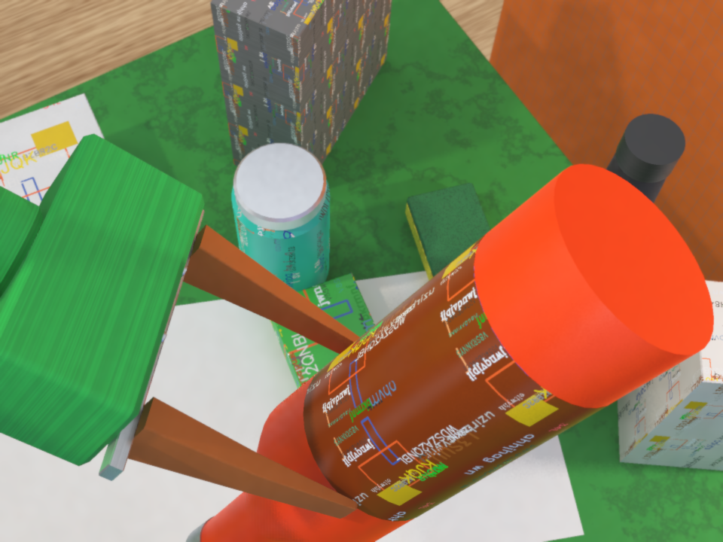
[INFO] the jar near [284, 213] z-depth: 65.4 cm
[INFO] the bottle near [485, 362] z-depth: 34.0 cm
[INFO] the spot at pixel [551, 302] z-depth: 31.9 cm
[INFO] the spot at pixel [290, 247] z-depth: 68.1 cm
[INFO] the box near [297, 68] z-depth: 66.4 cm
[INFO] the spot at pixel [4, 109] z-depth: 177.5 cm
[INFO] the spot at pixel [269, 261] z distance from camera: 70.1 cm
